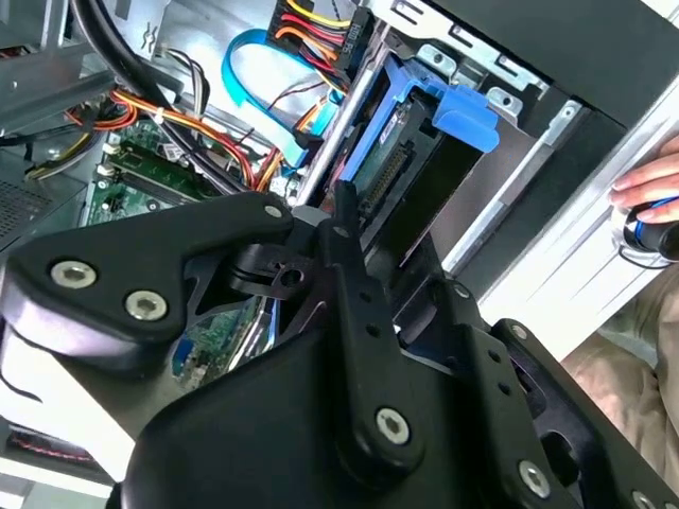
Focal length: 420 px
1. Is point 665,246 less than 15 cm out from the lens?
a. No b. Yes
a
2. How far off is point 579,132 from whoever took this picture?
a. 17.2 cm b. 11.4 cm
a
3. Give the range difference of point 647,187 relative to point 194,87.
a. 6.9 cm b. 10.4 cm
a
